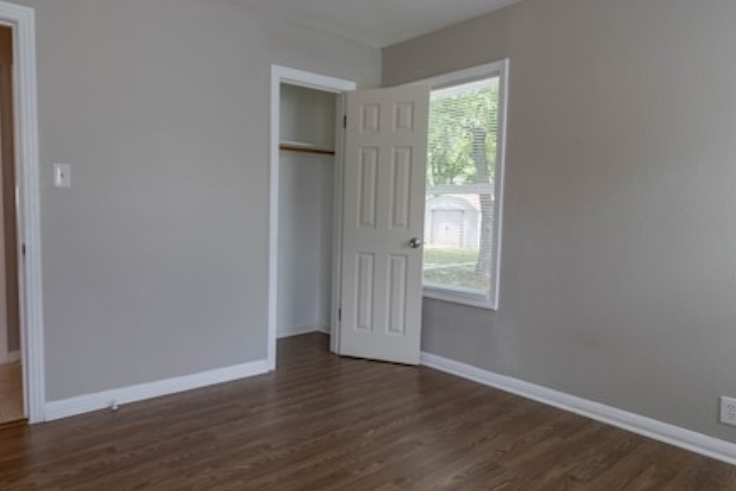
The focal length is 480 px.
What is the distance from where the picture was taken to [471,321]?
356cm

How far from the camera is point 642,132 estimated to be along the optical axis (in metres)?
2.79

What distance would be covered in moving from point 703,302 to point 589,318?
54 centimetres

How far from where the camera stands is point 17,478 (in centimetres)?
189

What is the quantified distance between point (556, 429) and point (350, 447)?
3.86ft

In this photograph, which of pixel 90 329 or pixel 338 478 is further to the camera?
pixel 90 329

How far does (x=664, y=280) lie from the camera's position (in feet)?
9.04

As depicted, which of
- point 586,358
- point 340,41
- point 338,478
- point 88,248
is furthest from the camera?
point 340,41

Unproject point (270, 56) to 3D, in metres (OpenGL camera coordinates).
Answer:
(-0.69, 1.31, -3.30)

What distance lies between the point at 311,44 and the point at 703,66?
2.32 m

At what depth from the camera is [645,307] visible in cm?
281

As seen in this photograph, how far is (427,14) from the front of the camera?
3383mm

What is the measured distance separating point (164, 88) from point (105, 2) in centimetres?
53

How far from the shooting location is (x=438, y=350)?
3.76m

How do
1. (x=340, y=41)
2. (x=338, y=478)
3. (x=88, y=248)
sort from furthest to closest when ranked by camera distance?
(x=340, y=41) → (x=88, y=248) → (x=338, y=478)

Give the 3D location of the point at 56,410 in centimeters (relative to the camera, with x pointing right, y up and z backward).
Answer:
(-173, -92, -245)

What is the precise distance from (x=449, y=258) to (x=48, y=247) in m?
2.71

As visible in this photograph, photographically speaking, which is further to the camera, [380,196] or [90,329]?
[380,196]

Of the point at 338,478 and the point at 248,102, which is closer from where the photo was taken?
the point at 338,478

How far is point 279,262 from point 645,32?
303 cm

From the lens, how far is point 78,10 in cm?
242

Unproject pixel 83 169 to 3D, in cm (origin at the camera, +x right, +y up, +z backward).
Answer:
(-158, 42, -248)

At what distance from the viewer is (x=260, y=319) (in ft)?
11.1
